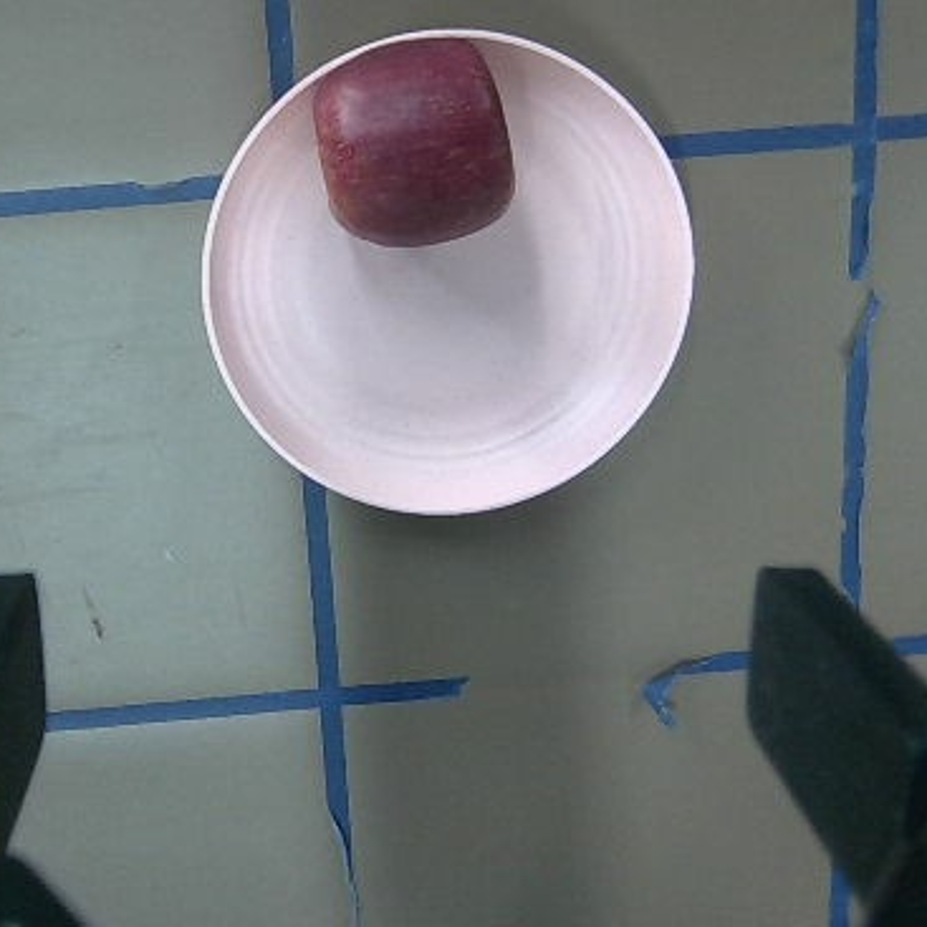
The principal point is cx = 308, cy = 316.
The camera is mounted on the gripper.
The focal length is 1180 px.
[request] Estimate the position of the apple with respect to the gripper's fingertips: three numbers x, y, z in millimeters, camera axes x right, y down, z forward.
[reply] (25, -98, 244)
